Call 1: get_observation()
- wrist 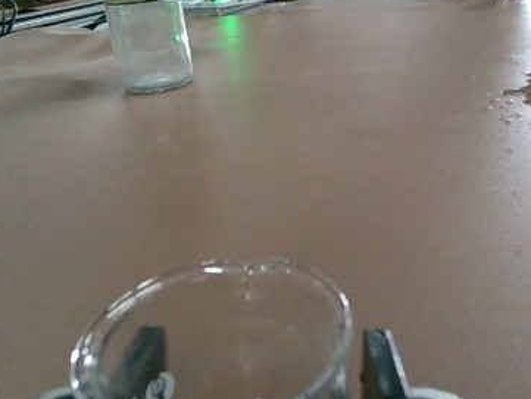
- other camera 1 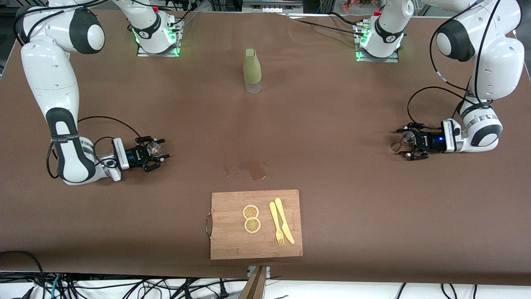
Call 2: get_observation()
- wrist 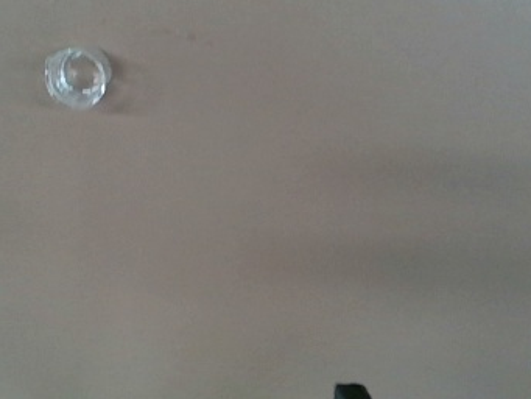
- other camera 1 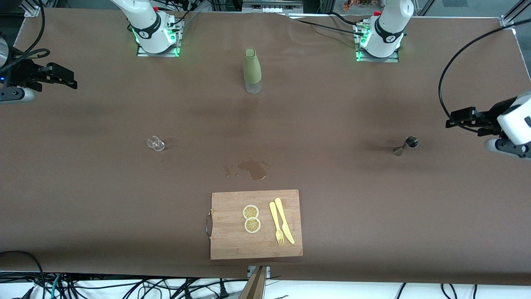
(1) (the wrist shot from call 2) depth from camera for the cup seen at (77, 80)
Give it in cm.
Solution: approx. 52.4 cm
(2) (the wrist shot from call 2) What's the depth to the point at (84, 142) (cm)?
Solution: approx. 54.4 cm
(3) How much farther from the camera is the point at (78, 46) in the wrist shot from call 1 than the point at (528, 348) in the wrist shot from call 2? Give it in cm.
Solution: 15.2 cm
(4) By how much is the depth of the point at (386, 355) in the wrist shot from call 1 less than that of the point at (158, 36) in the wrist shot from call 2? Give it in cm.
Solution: 37.5 cm
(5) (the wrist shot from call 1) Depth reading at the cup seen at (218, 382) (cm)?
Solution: approx. 15.4 cm
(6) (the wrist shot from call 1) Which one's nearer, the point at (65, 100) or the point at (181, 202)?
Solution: the point at (181, 202)
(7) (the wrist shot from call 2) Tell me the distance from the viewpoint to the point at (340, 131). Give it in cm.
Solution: approx. 55.9 cm
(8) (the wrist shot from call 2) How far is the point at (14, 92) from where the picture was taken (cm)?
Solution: approx. 52.4 cm
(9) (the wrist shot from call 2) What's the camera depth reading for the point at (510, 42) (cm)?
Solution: approx. 54.4 cm
